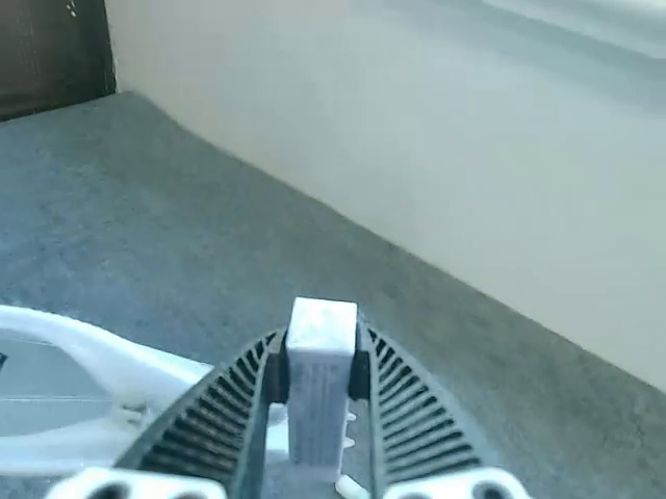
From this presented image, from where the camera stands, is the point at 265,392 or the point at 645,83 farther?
the point at 645,83

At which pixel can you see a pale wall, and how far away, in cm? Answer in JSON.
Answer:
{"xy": [416, 136], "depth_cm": 43.9}

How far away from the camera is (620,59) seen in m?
0.32

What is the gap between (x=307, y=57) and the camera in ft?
1.54

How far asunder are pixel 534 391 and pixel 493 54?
0.27m

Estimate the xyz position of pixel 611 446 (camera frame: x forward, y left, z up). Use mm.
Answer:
(363, -205, -152)

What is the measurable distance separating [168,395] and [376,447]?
0.326 feet

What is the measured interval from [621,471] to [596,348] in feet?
0.38

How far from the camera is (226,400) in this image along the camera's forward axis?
9.8 cm

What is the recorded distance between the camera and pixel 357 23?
42.0 cm

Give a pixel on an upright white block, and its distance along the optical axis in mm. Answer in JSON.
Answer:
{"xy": [319, 364], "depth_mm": 123}

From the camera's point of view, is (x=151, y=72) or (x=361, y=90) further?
(x=151, y=72)

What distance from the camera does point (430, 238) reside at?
0.48 m

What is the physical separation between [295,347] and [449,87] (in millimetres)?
338

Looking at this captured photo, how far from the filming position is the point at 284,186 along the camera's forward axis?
55.9 centimetres

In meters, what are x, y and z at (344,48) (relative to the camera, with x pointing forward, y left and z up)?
(0.439, 0.001, 0.189)

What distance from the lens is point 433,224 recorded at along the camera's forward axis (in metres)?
0.47

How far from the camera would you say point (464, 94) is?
394 millimetres

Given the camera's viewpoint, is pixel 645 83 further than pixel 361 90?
No
